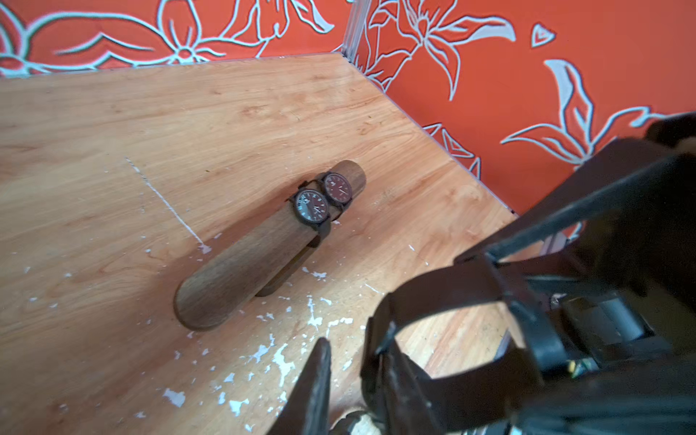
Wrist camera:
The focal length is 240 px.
The left/right displacement of the stand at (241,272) relative to the tool tip is 99 mm left.
The approach-axis offset between the TCP and the stand is 111 mm.
